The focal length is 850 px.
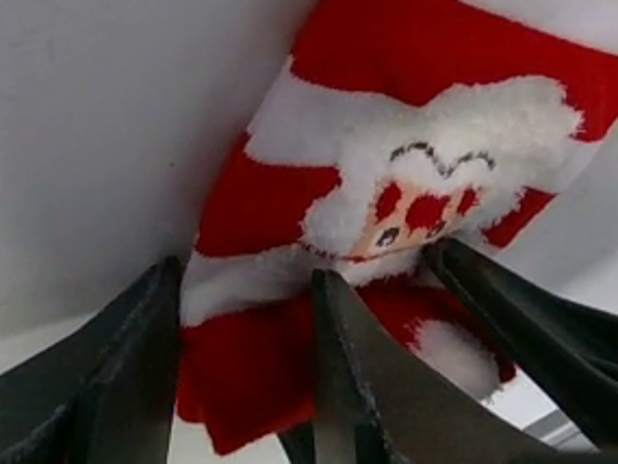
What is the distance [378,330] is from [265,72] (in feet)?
0.139

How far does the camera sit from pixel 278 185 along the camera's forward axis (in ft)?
0.444

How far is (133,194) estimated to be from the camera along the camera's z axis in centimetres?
13.0

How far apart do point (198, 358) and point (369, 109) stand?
0.176 feet

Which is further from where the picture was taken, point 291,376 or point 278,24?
point 291,376

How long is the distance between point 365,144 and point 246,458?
0.106m

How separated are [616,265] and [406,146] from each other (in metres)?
0.127

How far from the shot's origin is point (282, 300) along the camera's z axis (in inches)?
6.08

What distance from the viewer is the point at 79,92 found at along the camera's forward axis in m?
0.112

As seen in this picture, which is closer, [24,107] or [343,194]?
[24,107]

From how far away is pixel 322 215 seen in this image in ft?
0.467

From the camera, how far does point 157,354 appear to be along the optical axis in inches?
4.64

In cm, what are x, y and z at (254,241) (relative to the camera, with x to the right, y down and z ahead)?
(-0.9, 0.1, 14.1)

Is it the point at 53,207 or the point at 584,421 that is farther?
the point at 584,421

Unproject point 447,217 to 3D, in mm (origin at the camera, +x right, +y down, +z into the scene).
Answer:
(26, -3, 161)

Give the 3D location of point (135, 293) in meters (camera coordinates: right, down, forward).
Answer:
(-0.026, 0.009, 0.125)

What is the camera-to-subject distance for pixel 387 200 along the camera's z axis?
5.76 inches

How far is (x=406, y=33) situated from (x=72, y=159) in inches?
2.04

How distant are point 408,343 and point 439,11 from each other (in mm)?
65

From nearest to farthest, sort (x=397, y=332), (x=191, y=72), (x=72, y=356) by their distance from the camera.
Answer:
(x=72, y=356)
(x=191, y=72)
(x=397, y=332)

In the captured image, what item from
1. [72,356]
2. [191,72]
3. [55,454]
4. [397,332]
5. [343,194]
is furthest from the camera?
[397,332]

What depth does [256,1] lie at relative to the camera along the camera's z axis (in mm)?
116

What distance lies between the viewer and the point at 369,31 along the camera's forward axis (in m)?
0.122
